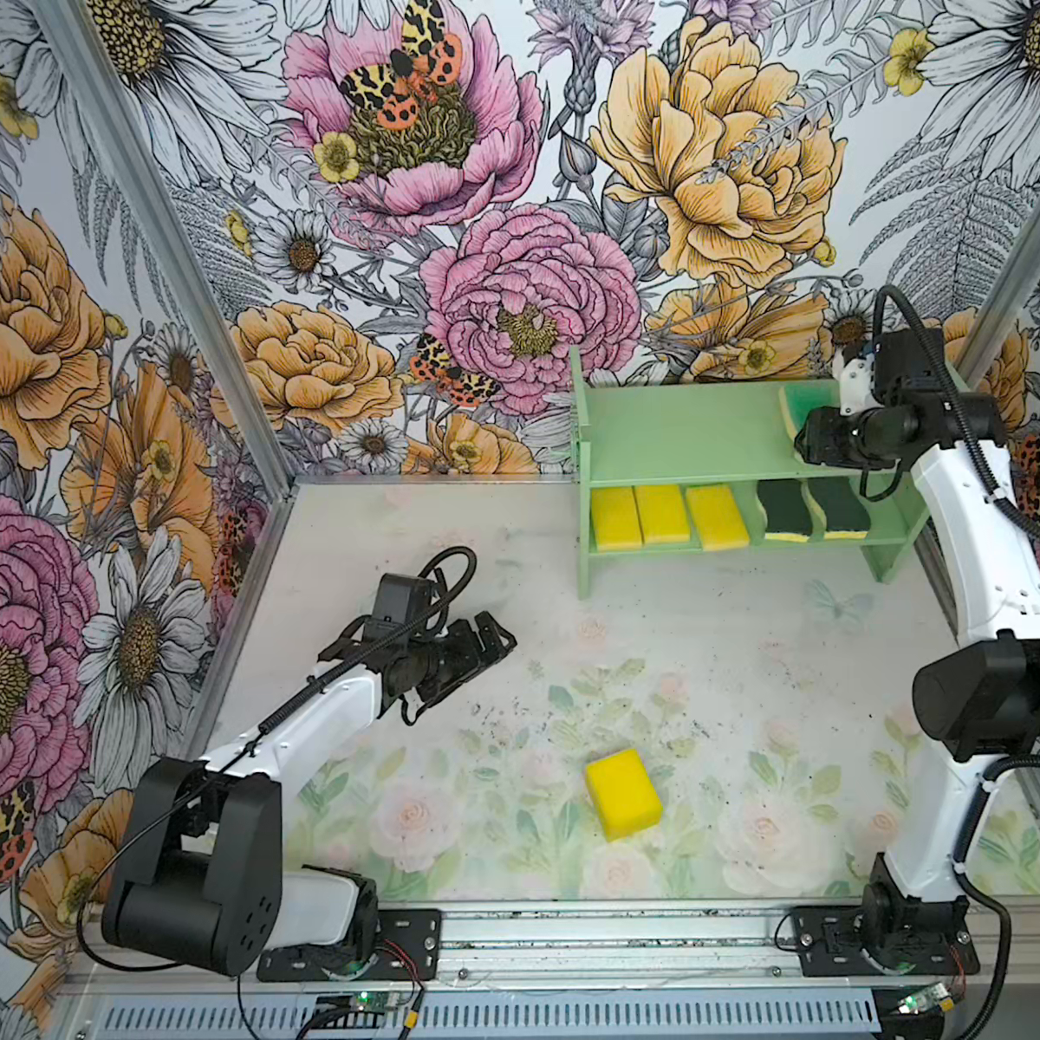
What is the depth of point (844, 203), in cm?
91.3
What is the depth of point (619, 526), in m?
0.986
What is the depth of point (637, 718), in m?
0.935
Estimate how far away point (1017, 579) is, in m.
0.524
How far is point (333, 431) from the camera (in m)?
1.214
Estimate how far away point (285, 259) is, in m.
0.961
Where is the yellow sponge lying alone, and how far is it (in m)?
(627, 801), 0.823 m
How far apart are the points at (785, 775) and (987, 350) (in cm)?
73.8
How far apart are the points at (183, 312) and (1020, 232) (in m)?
1.217
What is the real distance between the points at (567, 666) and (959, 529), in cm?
58.9
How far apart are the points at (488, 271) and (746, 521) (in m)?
0.536
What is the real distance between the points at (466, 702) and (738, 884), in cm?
42.6
